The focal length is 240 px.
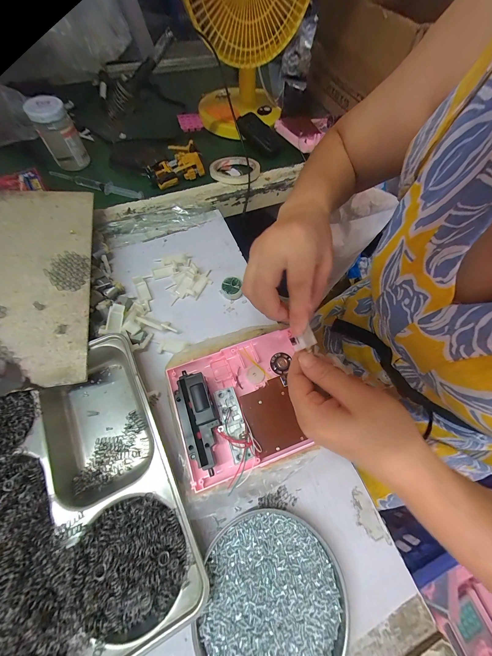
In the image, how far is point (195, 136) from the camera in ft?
1.876

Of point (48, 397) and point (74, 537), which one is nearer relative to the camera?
point (74, 537)

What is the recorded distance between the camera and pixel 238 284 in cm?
37.0

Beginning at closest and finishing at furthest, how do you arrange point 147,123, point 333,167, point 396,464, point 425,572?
point 396,464 < point 333,167 < point 425,572 < point 147,123

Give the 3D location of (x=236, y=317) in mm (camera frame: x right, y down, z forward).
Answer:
(-15, -16, 365)

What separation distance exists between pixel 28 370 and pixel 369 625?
428mm

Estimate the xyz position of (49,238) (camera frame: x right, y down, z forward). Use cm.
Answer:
(-27.0, -12.4, 33.4)

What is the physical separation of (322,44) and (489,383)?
2.625 feet

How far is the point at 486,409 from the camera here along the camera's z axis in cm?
19.5

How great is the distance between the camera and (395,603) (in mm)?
237

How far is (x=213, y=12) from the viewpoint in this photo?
0.399 m

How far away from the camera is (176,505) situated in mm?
235

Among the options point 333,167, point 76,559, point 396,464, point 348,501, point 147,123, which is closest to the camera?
point 396,464

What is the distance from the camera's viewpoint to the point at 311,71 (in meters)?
0.608

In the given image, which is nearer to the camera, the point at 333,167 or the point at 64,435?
the point at 64,435

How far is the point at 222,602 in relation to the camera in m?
0.218

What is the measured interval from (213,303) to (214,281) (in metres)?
0.041

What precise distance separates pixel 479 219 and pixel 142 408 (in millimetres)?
360

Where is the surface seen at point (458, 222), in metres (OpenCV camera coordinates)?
(0.161, -0.080, 0.184)

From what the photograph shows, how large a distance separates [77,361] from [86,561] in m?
0.186

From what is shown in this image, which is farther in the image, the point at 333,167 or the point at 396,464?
the point at 333,167

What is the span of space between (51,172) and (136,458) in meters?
0.530

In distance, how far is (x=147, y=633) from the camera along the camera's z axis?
0.648 feet
